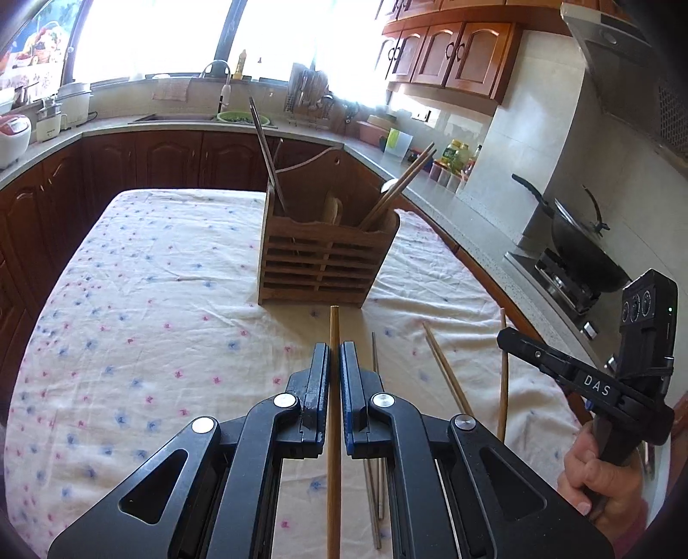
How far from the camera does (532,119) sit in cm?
58.9

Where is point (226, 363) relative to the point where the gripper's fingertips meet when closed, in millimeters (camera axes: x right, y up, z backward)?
(-102, -46, -109)

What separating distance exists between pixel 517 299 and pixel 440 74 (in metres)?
1.110

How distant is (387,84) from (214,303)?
217.7 centimetres

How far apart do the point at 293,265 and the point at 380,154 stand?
120.7 cm

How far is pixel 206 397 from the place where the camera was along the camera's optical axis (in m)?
0.204

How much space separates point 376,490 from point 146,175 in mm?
1467

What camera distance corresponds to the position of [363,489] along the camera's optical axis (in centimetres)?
17.5

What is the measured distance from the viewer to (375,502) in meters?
0.166

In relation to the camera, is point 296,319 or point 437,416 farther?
point 296,319

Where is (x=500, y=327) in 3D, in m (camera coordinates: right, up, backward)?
(0.314, -0.083, -0.415)

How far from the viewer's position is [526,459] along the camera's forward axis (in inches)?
8.21

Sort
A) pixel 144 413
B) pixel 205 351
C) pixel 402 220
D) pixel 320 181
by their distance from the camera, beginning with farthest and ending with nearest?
1. pixel 402 220
2. pixel 320 181
3. pixel 205 351
4. pixel 144 413

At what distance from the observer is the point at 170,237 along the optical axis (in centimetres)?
36.6

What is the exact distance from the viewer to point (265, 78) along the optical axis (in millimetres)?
1381

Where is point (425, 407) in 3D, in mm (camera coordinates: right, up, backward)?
(105, -139, -258)

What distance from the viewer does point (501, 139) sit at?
0.737m

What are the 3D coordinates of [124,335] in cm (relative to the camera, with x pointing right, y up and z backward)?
(-21.9, -5.6, -21.5)

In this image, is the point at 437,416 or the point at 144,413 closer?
the point at 144,413

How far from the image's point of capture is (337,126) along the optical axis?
152.3 centimetres

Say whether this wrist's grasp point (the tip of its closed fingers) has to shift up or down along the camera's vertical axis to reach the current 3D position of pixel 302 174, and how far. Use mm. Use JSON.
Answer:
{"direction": "up", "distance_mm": 158}

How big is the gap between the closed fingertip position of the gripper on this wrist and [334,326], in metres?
0.014

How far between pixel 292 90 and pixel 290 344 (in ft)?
5.186

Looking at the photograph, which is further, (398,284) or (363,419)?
(398,284)

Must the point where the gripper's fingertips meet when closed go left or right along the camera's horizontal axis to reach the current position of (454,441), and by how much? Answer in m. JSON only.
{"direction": "right", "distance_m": 0.033}

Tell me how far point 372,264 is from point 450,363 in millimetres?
172

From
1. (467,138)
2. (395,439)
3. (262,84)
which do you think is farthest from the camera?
(262,84)
